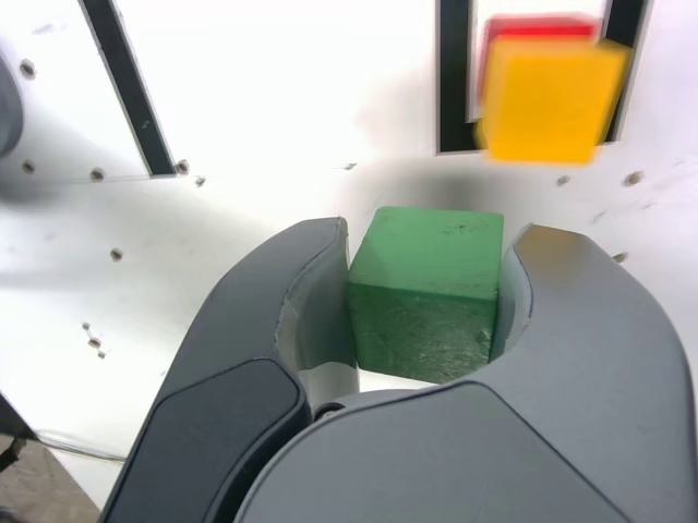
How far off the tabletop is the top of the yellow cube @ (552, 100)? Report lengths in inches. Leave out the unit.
3.1
